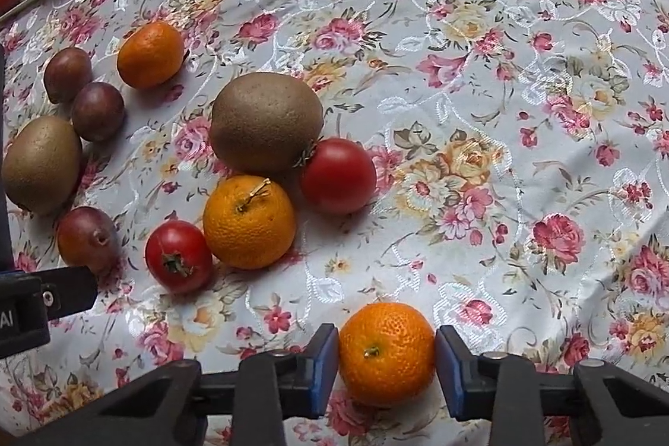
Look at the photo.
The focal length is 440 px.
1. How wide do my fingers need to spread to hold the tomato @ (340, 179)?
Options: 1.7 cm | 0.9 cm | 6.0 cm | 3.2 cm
3.2 cm
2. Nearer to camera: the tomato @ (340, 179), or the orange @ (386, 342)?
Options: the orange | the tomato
the orange
